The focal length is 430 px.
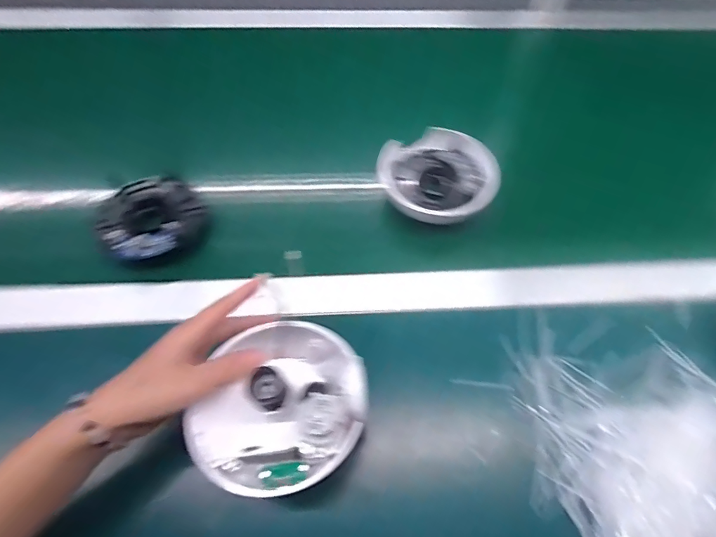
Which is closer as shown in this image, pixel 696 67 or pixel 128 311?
pixel 128 311

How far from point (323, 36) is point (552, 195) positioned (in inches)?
19.73

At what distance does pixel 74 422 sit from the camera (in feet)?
0.937

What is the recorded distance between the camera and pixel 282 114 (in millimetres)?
850

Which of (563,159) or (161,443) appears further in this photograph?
(563,159)

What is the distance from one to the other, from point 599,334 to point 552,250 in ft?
1.263

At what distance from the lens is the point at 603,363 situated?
38.2 cm

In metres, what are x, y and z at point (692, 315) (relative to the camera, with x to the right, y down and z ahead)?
(0.336, 0.047, 0.401)

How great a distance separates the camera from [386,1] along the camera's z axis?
0.700 m

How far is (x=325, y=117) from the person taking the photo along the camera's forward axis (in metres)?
0.907

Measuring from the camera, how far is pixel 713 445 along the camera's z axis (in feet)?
1.098

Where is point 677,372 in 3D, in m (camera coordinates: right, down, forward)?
(0.297, 0.097, 0.373)

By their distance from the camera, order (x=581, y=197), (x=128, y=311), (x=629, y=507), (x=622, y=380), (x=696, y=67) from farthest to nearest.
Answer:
1. (x=581, y=197)
2. (x=696, y=67)
3. (x=128, y=311)
4. (x=622, y=380)
5. (x=629, y=507)

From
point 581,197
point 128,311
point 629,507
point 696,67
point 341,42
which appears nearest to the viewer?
point 629,507

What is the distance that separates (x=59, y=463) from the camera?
28.5 centimetres

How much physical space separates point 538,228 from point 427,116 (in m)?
0.415

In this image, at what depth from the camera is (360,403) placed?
293 mm

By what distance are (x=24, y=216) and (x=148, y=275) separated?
50.3 cm

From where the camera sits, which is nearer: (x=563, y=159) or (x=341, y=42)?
(x=563, y=159)

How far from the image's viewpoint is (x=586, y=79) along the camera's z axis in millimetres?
657

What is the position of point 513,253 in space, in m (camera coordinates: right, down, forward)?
(0.290, -0.028, 0.770)

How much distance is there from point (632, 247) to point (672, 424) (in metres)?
0.432

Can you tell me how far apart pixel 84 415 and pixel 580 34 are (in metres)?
0.765
